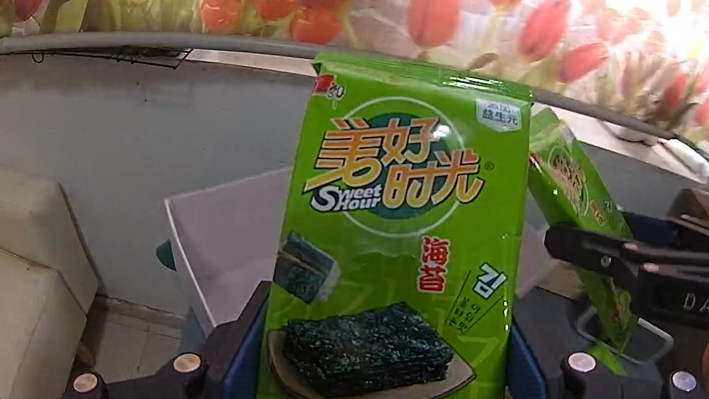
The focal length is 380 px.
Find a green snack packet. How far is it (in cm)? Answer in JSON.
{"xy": [379, 391], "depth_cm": 8.8}
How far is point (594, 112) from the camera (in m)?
0.505
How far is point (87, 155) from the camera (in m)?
0.478
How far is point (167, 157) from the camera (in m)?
0.501
